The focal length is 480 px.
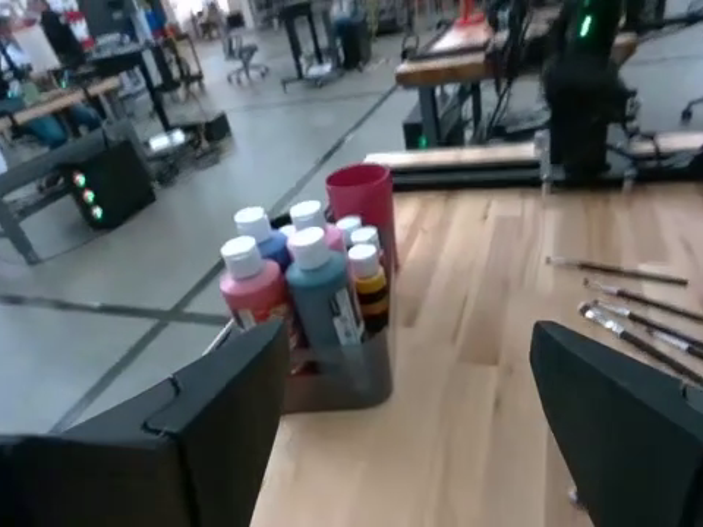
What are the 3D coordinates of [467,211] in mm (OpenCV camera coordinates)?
(172, -76, 694)

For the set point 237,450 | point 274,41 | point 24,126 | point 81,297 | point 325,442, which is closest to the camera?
point 237,450

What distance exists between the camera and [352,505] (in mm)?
346

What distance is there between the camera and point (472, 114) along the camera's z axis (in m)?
2.841

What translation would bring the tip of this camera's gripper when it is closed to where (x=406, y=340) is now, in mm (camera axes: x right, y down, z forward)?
(43, 59, 377)

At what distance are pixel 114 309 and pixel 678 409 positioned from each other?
104.34 inches

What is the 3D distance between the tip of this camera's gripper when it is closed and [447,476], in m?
0.284

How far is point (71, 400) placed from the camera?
1863 millimetres

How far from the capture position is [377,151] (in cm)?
361.2

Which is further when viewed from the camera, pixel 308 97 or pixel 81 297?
pixel 308 97

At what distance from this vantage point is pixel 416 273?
1.927 ft

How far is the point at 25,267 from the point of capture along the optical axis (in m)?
3.080

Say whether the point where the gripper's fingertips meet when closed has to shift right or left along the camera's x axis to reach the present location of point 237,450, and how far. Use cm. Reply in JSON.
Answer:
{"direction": "left", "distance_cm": 3.3}

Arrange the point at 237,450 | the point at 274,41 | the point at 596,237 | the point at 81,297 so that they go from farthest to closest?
the point at 274,41, the point at 81,297, the point at 596,237, the point at 237,450

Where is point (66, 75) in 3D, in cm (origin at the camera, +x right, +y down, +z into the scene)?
(-196.2, -129.8, 332.9)

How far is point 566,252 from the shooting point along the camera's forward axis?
0.556m

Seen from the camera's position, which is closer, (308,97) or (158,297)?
(158,297)

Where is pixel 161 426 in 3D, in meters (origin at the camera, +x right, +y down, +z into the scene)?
(-0.024, 0.021, 0.061)

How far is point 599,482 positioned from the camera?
0.079 meters

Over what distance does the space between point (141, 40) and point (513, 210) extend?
4.280m

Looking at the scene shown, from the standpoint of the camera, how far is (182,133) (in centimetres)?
437.9

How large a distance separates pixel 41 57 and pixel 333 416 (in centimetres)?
359.3

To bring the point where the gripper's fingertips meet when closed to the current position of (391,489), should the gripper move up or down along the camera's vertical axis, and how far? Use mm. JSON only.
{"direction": "down", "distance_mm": 149}

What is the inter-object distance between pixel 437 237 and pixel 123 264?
264.0cm

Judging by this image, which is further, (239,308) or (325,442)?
(325,442)

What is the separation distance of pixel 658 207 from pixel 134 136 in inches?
149.43

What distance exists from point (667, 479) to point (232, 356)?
0.070m
